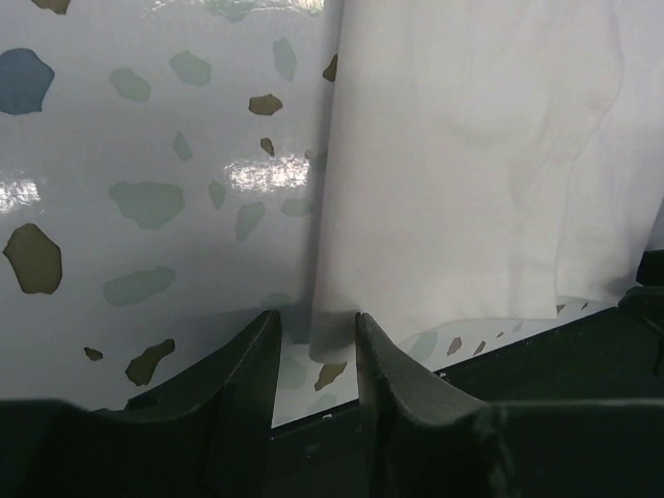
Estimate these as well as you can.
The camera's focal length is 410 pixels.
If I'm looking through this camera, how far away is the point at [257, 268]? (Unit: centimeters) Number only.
14.1
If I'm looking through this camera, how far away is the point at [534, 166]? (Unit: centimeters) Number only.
17.8
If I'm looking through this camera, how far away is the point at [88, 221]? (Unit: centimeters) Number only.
11.1
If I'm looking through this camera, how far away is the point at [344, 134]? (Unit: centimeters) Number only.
13.2
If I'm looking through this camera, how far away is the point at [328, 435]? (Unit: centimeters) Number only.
18.6
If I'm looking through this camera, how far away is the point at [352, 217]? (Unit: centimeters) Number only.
14.3
